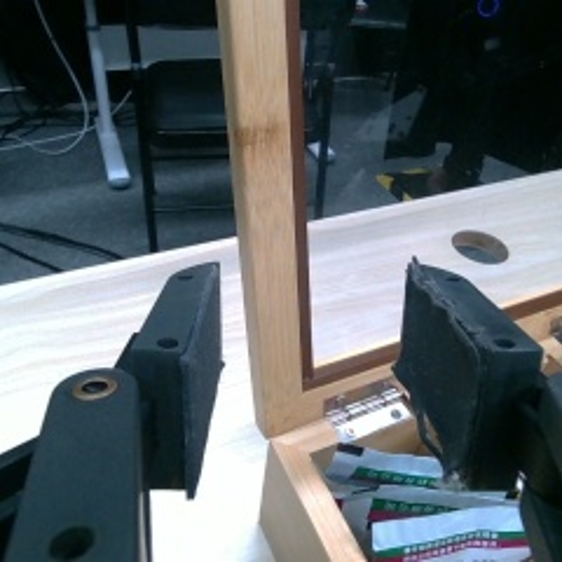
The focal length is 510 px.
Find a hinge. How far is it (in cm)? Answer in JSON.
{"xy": [364, 410], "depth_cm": 22.1}
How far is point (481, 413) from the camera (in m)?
0.077
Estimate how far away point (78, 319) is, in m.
0.350
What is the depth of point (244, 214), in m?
0.174
